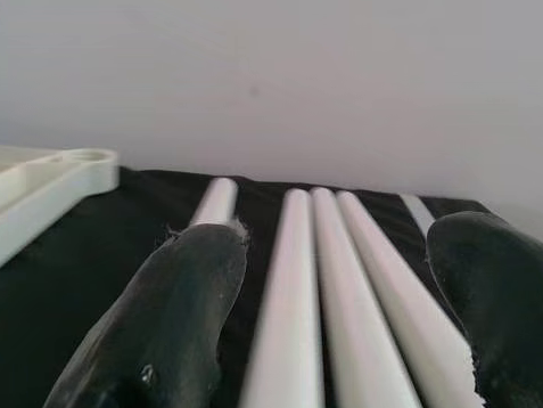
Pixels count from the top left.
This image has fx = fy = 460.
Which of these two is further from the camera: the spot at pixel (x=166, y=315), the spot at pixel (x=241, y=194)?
spot at pixel (x=241, y=194)
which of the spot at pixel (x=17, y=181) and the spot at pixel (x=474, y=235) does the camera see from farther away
spot at pixel (x=17, y=181)
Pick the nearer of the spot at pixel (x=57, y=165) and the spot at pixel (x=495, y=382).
spot at pixel (x=495, y=382)
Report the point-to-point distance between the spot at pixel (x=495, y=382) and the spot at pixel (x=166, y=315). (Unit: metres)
0.052
